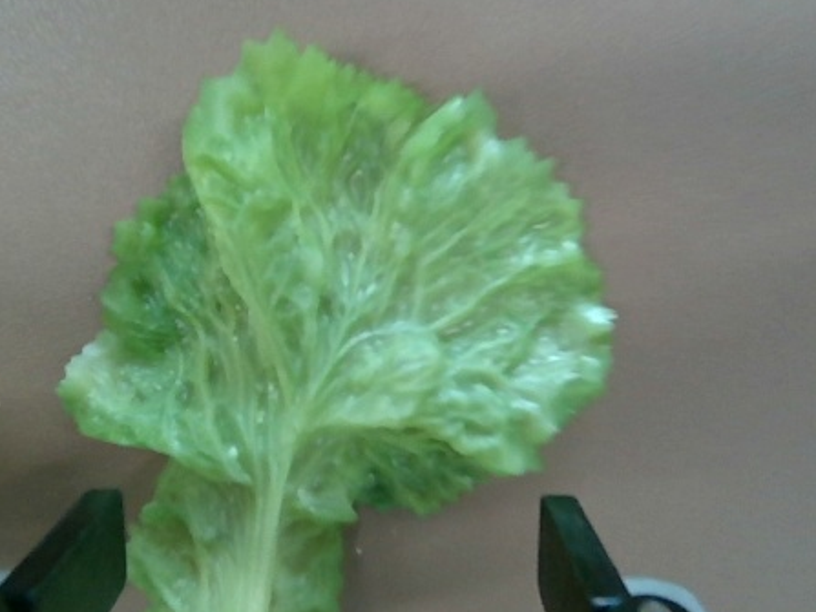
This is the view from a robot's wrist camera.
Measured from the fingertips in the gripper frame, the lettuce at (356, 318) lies 0 centimeters right, 5 centimeters up and 0 centimeters back.
